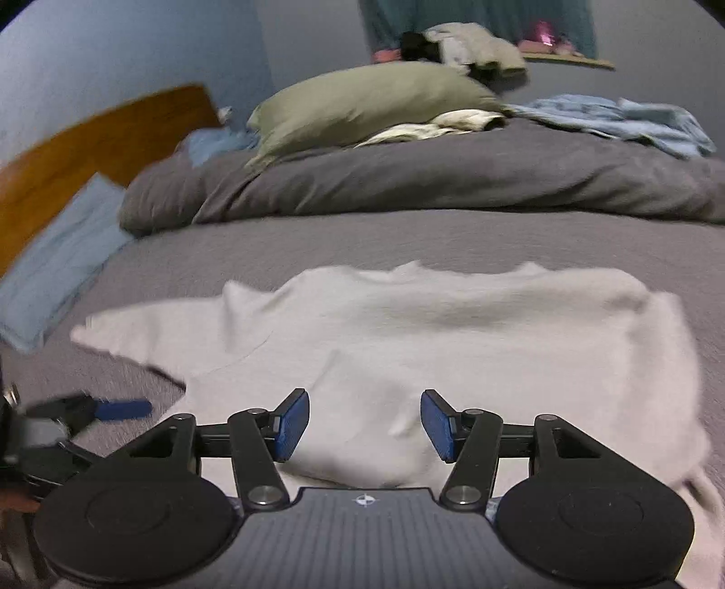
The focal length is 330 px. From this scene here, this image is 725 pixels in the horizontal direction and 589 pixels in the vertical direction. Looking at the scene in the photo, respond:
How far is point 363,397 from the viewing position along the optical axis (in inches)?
11.53

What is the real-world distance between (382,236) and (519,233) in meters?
0.22

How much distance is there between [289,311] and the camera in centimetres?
41.3

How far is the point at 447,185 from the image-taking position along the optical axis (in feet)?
1.85

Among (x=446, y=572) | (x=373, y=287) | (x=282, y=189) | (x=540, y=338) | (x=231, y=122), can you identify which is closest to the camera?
(x=446, y=572)

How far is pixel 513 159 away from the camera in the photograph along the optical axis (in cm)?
51.7

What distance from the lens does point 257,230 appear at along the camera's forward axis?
2.389 feet

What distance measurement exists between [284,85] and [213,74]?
0.69 meters

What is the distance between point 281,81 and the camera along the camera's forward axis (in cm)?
221.1

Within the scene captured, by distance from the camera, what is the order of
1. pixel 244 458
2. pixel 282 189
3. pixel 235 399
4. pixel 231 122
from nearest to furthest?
pixel 244 458
pixel 235 399
pixel 282 189
pixel 231 122

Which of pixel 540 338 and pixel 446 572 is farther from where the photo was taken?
pixel 540 338

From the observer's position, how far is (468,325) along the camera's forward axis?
12.53 inches

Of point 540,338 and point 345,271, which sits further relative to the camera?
point 345,271

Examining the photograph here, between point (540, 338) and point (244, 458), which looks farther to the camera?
point (540, 338)

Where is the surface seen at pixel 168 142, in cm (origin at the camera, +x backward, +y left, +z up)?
(-138.9, 100.9, 91.1)

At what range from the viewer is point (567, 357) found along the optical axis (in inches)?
10.19

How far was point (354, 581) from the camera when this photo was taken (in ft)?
0.12

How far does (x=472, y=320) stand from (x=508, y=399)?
0.09 metres

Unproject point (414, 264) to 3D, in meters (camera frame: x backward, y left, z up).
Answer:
(-0.429, -0.069, 0.067)

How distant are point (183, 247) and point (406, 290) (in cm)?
69.5

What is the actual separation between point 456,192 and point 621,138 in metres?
0.50

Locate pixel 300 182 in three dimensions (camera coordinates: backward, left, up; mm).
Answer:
(-699, 135, 297)

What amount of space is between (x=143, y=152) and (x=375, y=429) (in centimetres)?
172.1
